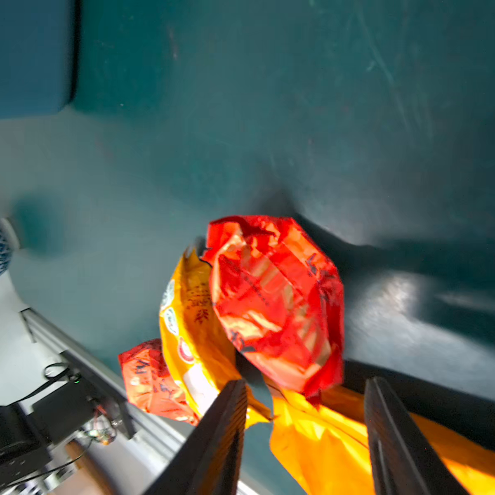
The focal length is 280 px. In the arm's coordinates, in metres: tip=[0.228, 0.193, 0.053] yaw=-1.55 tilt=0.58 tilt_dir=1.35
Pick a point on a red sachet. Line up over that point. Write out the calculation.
Red sachet: at (274, 300)
Spot straight below the gripper: (314, 390)
Error right in the picture ~ -0.019 m
Error up in the picture ~ 0.027 m
Picture right, in the arm's axes = (cos(yaw), sin(yaw)) = (cos(-1.55), sin(-1.55)) = (0.021, -1.000)
Picture up, in the arm's axes = (-sin(yaw), cos(yaw)) = (1.000, 0.021)
Move = error right * picture right + error up * picture up = -0.019 * (0.021, -1.000) + 0.027 * (1.000, 0.021) = (0.027, 0.020) m
New position = tip + move = (0.228, 0.193) + (0.027, 0.020) = (0.255, 0.213) m
Length of the move = sqrt(0.027**2 + 0.020**2) = 0.034 m
Lined up before moving (within 0.02 m)? 0.034 >= 0.02, so no
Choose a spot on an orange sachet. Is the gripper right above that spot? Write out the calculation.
Orange sachet: at (325, 451)
Spot straight below the gripper: (314, 390)
Error right in the picture ~ -0.003 m
Error up in the picture ~ -0.052 m
Picture right, in the arm's axes = (cos(yaw), sin(yaw)) = (cos(-1.55), sin(-1.55)) = (0.021, -1.000)
Picture up, in the arm's axes = (-sin(yaw), cos(yaw)) = (1.000, 0.021)
Move = error right * picture right + error up * picture up = -0.003 * (0.021, -1.000) + (-0.052) * (1.000, 0.021) = (-0.052, 0.002) m
New position = tip + move = (0.228, 0.193) + (-0.052, 0.002) = (0.176, 0.195) m
Length of the move = sqrt((-0.052)**2 + 0.002**2) = 0.052 m
Lined up (within 0.02 m)? 0.052 >= 0.02, so no
